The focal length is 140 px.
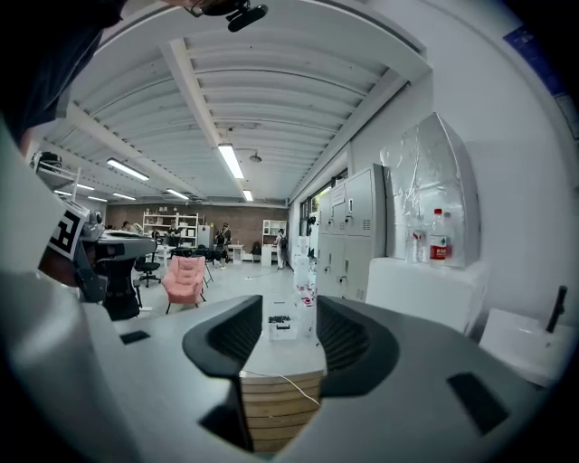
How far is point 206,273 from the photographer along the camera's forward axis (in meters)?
3.561

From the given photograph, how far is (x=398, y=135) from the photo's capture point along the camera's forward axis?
0.863 m

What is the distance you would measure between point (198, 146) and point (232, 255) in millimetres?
4124

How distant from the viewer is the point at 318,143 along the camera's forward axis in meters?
2.032

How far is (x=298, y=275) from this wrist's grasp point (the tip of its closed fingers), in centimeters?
302.0

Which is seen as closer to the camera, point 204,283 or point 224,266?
point 204,283

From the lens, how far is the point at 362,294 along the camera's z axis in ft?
2.495

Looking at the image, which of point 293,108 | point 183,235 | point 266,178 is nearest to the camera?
point 293,108

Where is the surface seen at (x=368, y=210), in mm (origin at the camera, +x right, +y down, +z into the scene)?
(493, -114, 769)

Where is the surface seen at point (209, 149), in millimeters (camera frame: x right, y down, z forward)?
(-1484, -1487, 2148)

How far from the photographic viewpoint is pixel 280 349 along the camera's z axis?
4.283 ft

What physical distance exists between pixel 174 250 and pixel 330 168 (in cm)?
379.0

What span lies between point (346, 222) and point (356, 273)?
1.274 feet

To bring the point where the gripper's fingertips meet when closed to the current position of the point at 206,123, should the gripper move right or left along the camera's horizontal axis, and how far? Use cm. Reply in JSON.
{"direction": "left", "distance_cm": 101.1}

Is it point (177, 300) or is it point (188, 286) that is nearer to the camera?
point (177, 300)

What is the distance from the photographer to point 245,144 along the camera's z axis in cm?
207.7

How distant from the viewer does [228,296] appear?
255.4 centimetres

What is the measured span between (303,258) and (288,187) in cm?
246.7

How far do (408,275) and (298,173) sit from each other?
3258 mm

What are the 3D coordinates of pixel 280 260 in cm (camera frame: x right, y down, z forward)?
(-28.0, 116.7, 487.5)

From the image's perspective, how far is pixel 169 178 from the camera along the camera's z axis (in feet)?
9.886

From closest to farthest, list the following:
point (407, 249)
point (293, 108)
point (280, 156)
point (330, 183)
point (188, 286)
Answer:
point (407, 249) → point (293, 108) → point (188, 286) → point (280, 156) → point (330, 183)

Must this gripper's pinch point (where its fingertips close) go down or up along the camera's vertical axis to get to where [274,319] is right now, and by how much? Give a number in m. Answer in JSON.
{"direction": "down", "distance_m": 1.373}

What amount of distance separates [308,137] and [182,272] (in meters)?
3.117

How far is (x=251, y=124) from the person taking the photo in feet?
5.259

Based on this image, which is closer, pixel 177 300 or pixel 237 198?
pixel 177 300

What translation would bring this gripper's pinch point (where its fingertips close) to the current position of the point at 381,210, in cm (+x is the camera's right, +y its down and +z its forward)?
(55.3, -16.2, 60.6)
